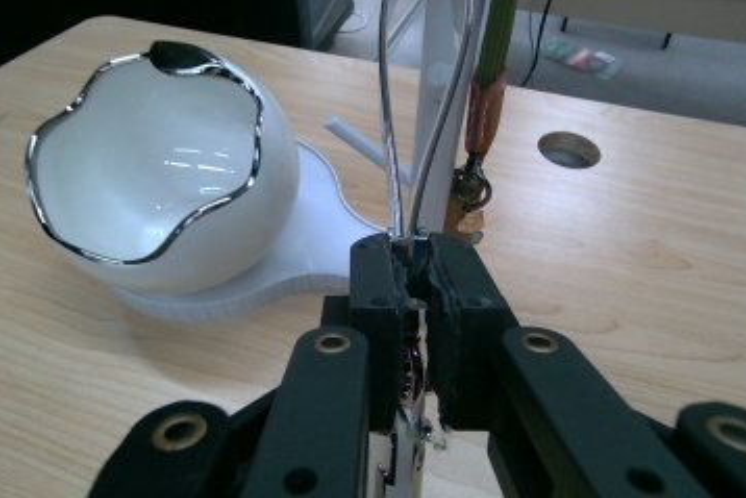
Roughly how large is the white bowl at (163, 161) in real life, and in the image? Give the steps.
Real size ≈ 12.1 cm
Edge pixels: (78, 265), (259, 84)
Size in the image = √((259 - 78)² + (265 - 84)²) = 256 px
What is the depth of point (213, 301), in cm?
25.4
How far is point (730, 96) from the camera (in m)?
1.627
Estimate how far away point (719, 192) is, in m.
0.335
